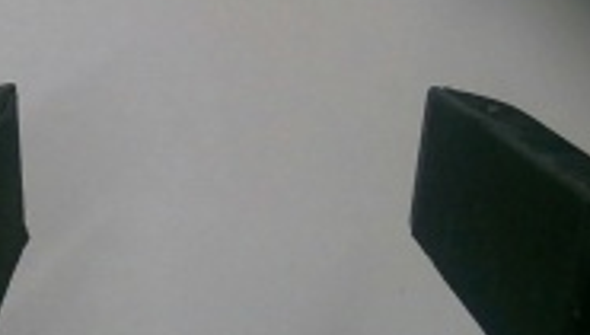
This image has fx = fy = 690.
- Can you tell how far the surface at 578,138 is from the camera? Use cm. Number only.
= 31.0
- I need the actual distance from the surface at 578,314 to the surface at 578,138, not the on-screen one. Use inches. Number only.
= 9.5
